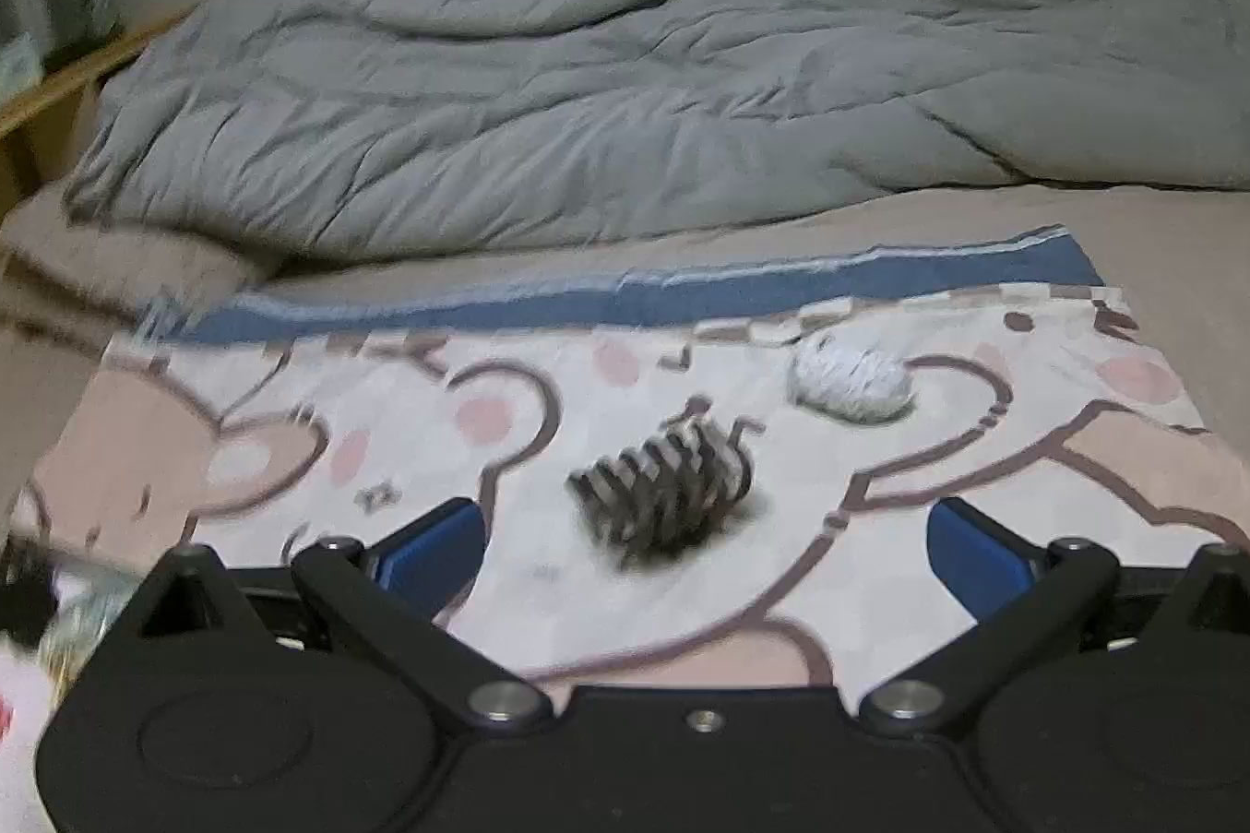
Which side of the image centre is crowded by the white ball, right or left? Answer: Right.
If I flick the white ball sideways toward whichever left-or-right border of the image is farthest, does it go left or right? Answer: Left.
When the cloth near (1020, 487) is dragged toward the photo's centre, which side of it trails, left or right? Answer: Right.
